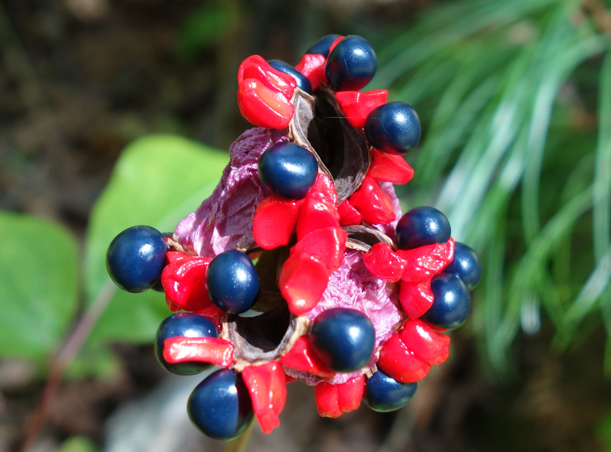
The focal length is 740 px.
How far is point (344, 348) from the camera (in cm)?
7.8
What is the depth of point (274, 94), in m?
0.084
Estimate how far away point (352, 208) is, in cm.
9.1
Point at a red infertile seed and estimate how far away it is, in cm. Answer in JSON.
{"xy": [266, 392], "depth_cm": 8.0}
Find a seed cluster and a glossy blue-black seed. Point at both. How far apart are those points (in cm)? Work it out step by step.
Seed cluster: at (305, 252), depth ~ 8.0 cm
Glossy blue-black seed: at (220, 405), depth ~ 8.1 cm
Offset across the image ~ 1.9 cm
Depth offset = 8.1 - 8.0 = 0.1 cm
Straight-line distance = sqrt(offset across the image**2 + depth offset**2) = sqrt(1.9**2 + 0.1**2) = 1.9 cm
